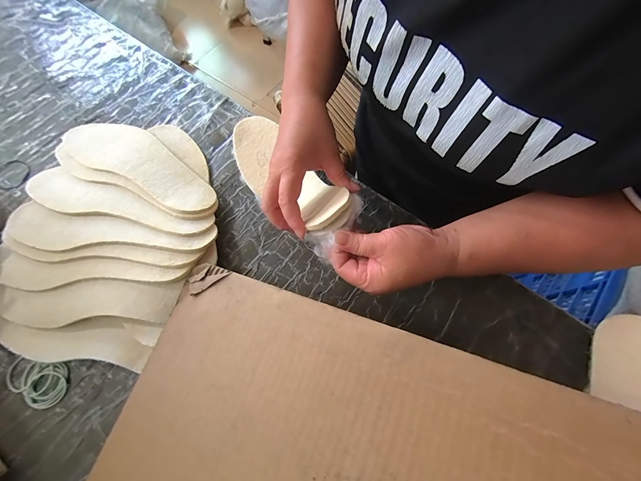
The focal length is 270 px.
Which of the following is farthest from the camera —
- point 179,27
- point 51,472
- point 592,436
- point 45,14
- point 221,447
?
point 179,27

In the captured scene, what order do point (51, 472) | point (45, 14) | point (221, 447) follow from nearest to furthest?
point (221, 447)
point (51, 472)
point (45, 14)

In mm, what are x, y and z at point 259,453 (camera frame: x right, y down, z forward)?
(-51, 179, 231)

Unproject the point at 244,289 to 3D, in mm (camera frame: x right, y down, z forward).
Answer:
(-83, 54, 302)

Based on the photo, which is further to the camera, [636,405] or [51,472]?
[51,472]

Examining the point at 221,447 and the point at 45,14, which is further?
the point at 45,14

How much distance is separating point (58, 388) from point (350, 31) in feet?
1.66

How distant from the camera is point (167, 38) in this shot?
1.59 m

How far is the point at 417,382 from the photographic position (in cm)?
21.6

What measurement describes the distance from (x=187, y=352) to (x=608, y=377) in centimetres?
43.9

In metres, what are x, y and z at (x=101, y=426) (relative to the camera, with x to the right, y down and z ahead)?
(-0.251, 0.213, 0.315)

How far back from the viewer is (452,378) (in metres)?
0.21

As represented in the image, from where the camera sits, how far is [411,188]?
0.46m

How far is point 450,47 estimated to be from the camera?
0.20 m

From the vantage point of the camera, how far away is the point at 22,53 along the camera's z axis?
513 millimetres

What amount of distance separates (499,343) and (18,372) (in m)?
0.59

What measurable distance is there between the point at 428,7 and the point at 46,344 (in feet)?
1.68

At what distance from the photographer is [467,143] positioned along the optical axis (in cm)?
22.3

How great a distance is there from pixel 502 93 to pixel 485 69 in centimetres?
2.1

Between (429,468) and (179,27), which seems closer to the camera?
(429,468)

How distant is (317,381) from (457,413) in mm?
112

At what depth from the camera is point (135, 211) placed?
0.36 m

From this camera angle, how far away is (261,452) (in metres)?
0.23
